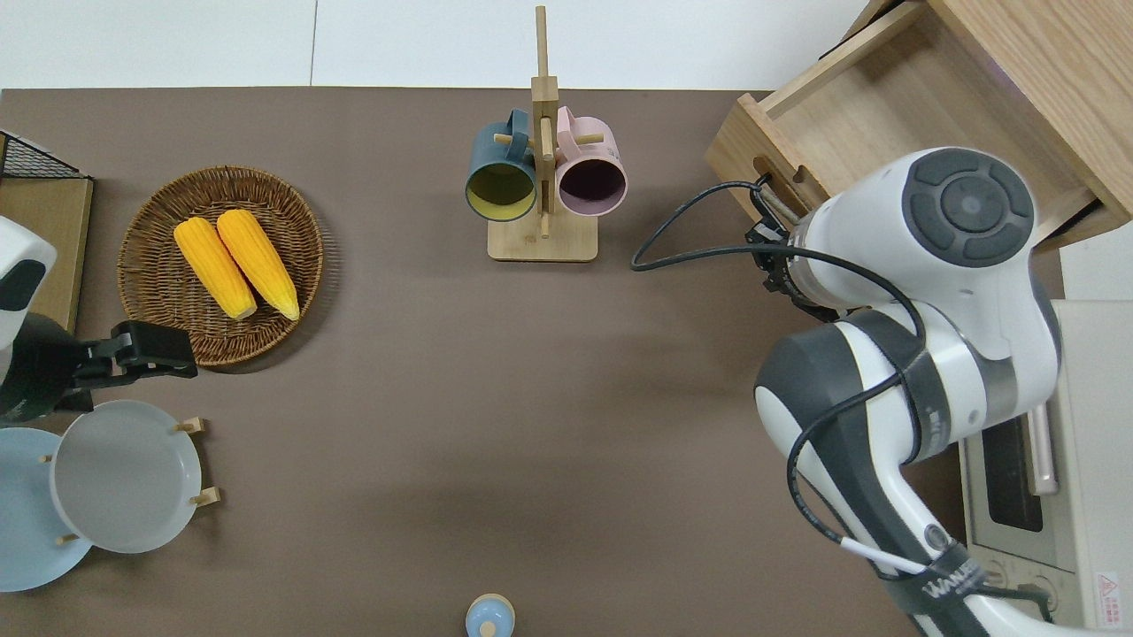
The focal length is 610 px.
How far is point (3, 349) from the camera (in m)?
0.35
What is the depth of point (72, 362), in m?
0.40
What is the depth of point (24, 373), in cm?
36.9
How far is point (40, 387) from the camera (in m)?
0.38
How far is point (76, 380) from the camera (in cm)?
42.9
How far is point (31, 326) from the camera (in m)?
0.38
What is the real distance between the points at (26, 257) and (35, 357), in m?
0.07
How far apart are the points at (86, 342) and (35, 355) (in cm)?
4.4
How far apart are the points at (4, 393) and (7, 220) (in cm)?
10.1
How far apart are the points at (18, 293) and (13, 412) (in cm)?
8.5
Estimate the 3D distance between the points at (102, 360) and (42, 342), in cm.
4.5
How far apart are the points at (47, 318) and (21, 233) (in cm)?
8.3
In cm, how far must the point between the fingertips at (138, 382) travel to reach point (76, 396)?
4.4
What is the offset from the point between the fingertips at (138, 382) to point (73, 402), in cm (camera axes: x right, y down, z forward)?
-3.9, 1.4, -2.0
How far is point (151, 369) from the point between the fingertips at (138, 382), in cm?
7.4
